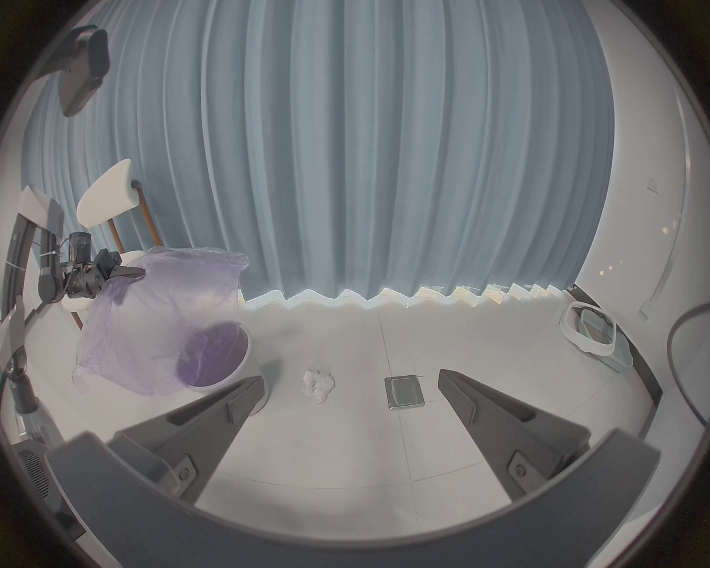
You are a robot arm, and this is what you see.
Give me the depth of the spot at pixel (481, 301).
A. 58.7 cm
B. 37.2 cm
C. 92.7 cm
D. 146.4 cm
C
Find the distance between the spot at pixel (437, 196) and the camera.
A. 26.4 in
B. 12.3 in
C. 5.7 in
A
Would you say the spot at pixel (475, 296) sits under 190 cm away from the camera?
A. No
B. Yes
B
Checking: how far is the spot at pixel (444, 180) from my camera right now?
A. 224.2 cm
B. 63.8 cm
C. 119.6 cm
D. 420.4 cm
B
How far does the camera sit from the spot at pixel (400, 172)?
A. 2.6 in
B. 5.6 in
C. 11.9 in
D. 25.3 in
D
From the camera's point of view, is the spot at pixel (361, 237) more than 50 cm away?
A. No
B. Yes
B
